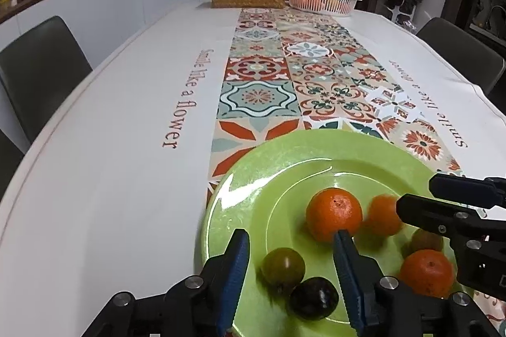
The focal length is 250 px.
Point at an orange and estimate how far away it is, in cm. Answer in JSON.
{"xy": [333, 210], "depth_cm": 16.1}
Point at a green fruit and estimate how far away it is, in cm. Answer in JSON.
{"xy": [283, 265], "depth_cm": 14.1}
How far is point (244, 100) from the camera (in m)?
0.301
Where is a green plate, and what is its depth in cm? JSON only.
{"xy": [265, 194], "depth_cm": 19.4}
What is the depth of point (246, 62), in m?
0.378
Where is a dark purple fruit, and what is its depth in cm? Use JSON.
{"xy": [313, 298], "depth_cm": 13.1}
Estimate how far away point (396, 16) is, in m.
1.598
